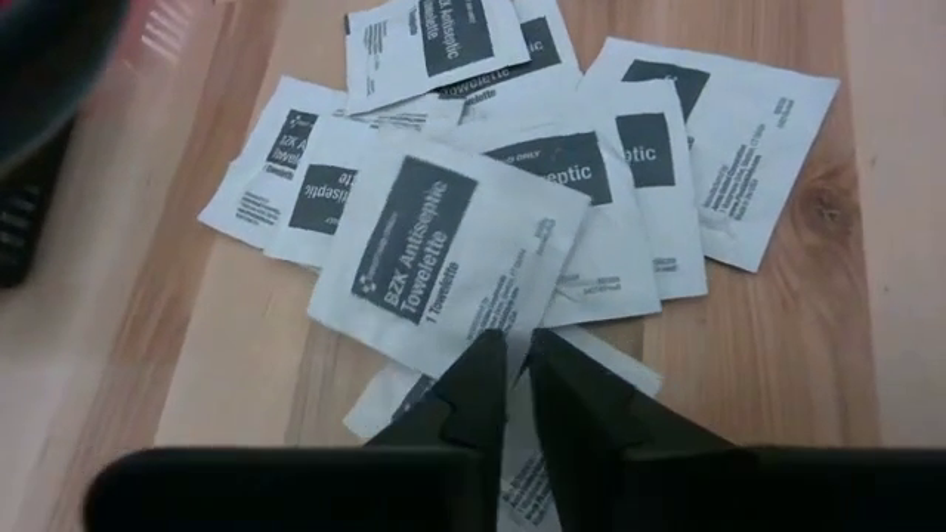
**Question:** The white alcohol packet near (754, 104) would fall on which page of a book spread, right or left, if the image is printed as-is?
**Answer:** right

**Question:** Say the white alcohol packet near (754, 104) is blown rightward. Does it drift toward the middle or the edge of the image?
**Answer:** the edge

